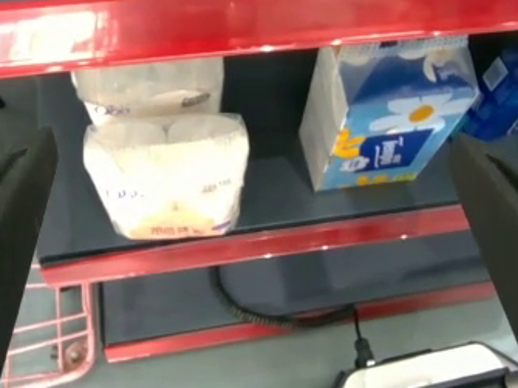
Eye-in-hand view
### Suppose the white pack gets flicked horizontally so it crosses the whole picture before leaving. Does it go right or left?
right

### Would a gripper starting at the left edge of the image have more or less risk of hitting the white pack than one at the right edge?
more

